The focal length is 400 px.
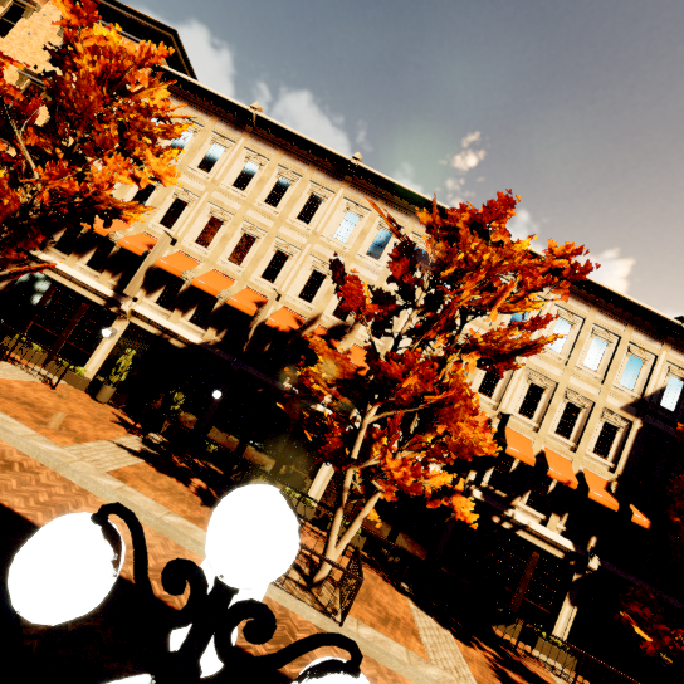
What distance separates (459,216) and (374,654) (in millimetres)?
10347

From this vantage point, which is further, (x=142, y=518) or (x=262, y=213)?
(x=262, y=213)

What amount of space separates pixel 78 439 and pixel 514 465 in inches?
579

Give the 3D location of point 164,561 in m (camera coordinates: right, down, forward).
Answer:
(-3.41, 4.18, 7.98)

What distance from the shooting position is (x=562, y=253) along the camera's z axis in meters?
10.3

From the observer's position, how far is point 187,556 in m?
8.58

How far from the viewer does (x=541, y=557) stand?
15235mm

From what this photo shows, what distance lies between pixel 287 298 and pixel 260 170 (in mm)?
5976

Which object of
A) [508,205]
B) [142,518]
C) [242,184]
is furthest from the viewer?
[242,184]

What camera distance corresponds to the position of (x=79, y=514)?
1.10 meters

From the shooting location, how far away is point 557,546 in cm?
1501

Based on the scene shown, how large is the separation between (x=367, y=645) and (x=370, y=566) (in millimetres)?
5023

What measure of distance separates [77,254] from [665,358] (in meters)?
24.5

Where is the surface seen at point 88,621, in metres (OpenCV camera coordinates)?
(-3.45, 3.80, 5.73)

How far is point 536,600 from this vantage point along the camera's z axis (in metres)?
15.0

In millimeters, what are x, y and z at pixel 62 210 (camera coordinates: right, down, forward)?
(-8493, -4035, 12213)

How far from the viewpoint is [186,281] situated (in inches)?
656

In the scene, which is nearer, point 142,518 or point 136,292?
point 142,518

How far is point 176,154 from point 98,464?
29.1ft

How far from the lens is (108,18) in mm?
18120

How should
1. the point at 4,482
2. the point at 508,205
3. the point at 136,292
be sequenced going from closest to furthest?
the point at 4,482
the point at 508,205
the point at 136,292

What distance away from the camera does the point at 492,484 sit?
15.6m

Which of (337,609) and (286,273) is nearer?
(337,609)
